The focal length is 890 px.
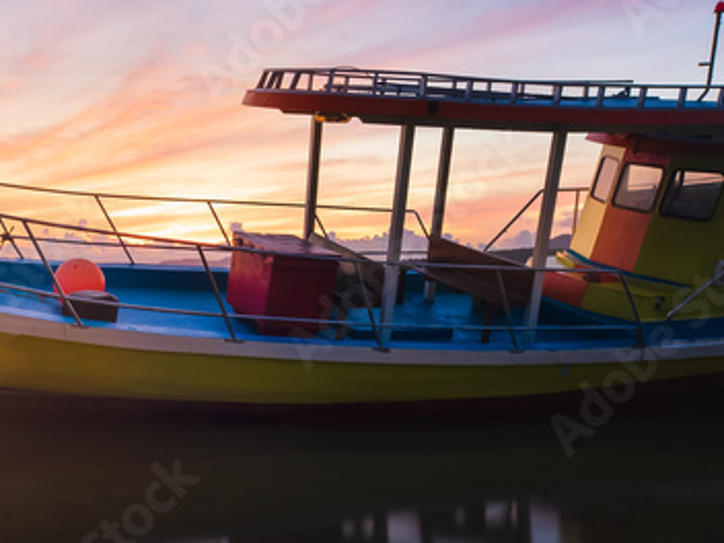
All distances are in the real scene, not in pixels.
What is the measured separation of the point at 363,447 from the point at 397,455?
43cm

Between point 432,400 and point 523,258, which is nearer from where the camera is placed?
point 432,400

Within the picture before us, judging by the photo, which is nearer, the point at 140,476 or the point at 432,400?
the point at 140,476

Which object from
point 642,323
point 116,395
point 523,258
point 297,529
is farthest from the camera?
point 523,258

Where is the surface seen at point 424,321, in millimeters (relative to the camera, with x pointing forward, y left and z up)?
(11806, -713, -666)

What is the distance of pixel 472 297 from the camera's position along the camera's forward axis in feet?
40.4

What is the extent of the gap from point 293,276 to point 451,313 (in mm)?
2972

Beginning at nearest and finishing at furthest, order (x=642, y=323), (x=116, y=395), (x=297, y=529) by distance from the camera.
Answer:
(x=297, y=529) < (x=116, y=395) < (x=642, y=323)

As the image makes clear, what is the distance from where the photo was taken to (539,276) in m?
10.9

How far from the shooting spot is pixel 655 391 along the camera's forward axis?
41.1 feet

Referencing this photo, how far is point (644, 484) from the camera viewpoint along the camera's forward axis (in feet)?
33.2

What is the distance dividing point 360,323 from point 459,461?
1970 millimetres

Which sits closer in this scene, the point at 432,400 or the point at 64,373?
the point at 64,373

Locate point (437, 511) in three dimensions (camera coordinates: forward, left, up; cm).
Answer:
(879, -65, -230)

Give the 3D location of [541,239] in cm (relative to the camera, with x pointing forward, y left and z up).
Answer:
(1084, -194, 34)

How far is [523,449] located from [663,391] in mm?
2381

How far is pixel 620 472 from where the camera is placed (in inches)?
415

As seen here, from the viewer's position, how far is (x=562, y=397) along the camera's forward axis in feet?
39.3

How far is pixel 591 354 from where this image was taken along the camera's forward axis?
1114 centimetres

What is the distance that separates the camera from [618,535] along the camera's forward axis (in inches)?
332

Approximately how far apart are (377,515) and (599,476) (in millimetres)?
3003

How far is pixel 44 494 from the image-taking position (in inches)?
329

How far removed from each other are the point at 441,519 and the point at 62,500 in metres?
3.60
